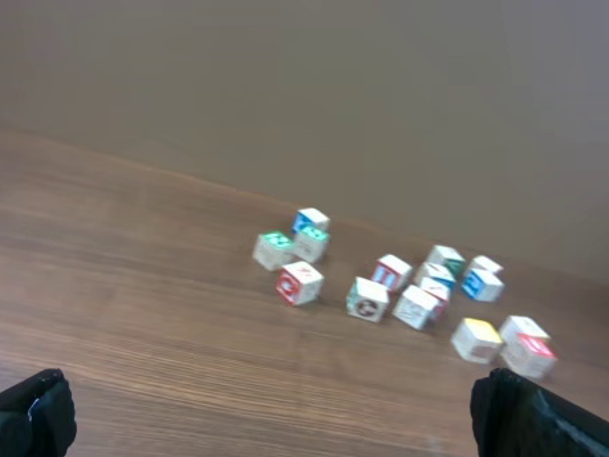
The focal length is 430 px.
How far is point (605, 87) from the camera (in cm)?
56.6
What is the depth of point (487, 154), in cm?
61.0
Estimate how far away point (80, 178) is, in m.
0.510
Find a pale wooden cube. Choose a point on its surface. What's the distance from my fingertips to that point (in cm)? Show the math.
Where the fingertips would meet: at (274, 392), depth ~ 9.5 cm
Pale wooden cube: at (300, 279), depth ~ 41.2 cm
Forward = object depth - fingertip depth = 41.2 - 9.5 = 31.7 cm
Right of the fingertips ~ 2.2 cm
Down from the fingertips ~ 0.4 cm
Total distance = sqrt(forward**2 + right**2 + down**2) = sqrt(31.7**2 + 2.2**2 + 0.4**2) = 31.8 cm
